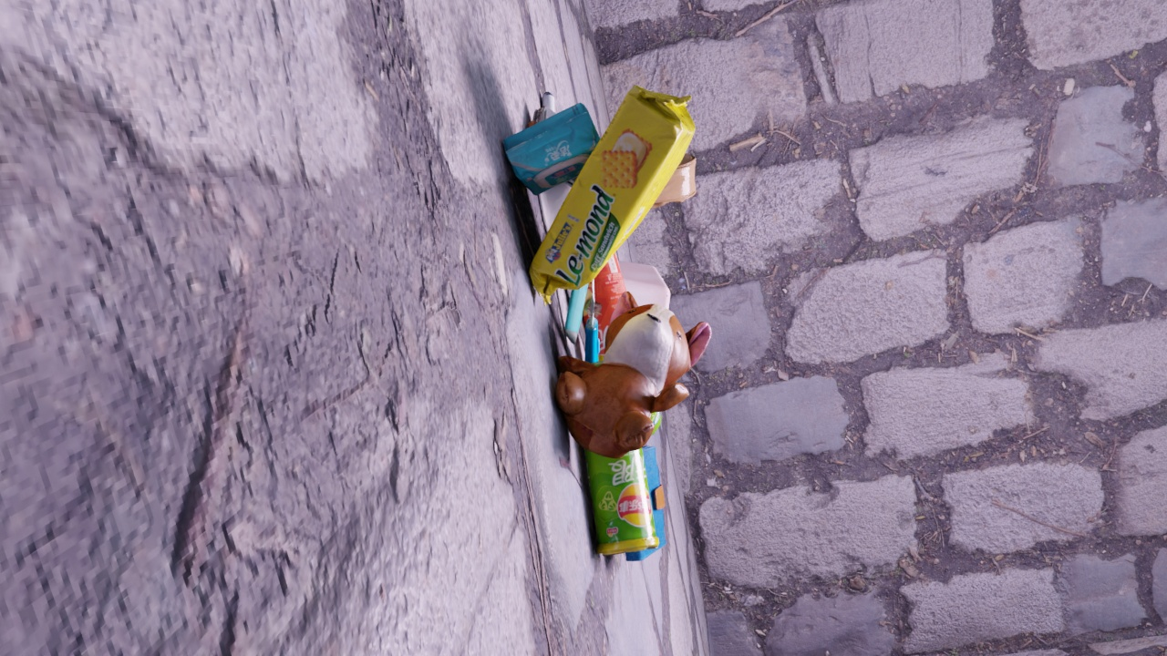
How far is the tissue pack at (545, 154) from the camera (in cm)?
87.7
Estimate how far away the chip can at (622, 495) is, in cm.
96.9
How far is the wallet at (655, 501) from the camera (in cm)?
105.4
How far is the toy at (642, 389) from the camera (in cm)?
90.8
